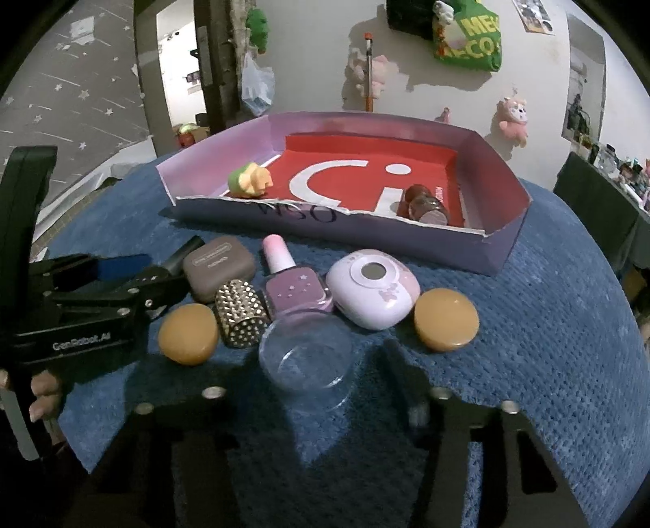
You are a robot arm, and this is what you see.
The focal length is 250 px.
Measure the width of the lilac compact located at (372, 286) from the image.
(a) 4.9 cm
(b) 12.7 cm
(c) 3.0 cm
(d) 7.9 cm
(a)
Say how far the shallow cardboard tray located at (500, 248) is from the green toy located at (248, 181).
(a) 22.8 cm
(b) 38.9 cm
(a)
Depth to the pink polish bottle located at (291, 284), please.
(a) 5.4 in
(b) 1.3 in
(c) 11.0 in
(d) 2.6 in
(a)
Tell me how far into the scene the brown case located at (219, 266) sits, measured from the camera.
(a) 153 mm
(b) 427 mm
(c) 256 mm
(a)
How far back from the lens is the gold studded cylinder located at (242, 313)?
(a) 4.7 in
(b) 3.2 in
(a)
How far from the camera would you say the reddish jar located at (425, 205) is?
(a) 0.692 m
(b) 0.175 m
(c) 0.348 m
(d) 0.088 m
(b)
